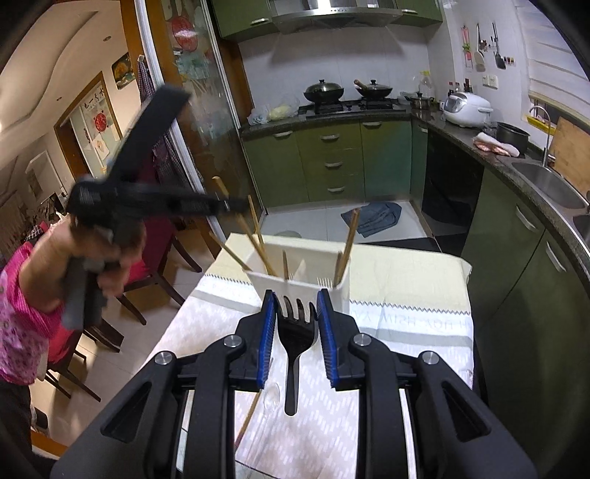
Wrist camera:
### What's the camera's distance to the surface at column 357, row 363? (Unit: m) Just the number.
0.071

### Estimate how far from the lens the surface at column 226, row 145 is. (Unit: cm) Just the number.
139.5

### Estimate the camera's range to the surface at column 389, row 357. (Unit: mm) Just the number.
69

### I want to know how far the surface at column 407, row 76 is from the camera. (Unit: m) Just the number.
1.450

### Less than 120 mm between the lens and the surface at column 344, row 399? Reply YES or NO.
NO

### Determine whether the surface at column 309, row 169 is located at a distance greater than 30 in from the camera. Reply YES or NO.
YES

